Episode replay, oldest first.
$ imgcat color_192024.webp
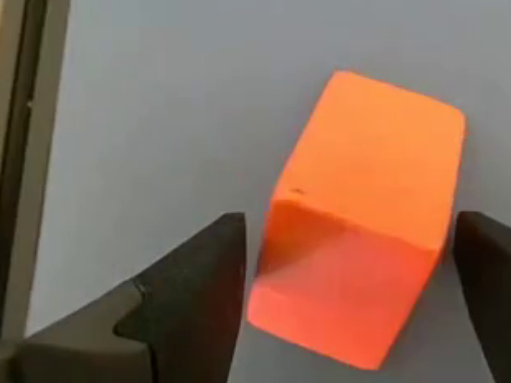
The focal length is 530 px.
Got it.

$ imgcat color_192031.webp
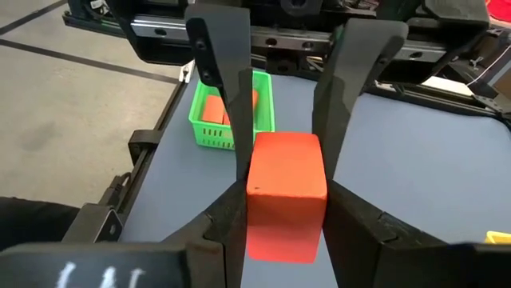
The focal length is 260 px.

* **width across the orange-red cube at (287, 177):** 1.1 inches.
